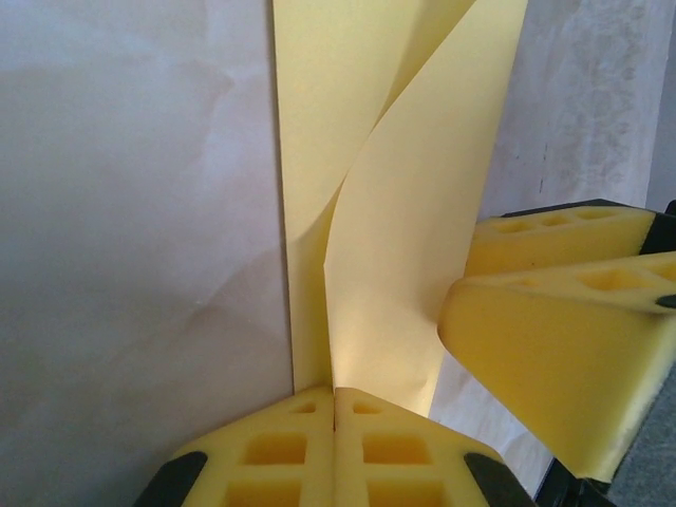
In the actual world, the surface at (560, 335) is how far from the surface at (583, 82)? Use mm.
Roughly 184 mm in a straight line.
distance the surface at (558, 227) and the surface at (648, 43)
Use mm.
roughly 293 mm
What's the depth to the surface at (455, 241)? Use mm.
The surface at (455, 241) sits about 109 mm away.
